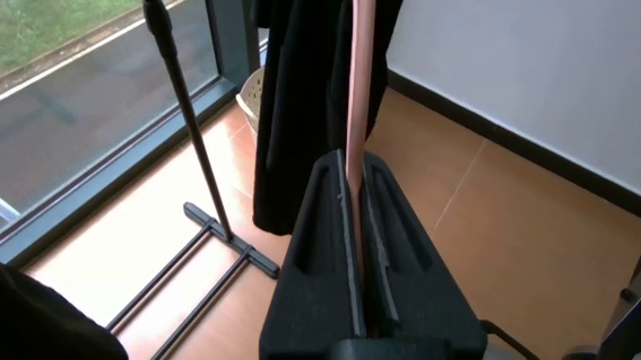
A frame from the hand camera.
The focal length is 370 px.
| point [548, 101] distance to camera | 1.290m |
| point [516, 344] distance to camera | 0.877m |
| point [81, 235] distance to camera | 1.224m |
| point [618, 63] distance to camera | 1.084m |
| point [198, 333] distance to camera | 1.067m |
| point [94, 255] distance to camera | 1.186m |
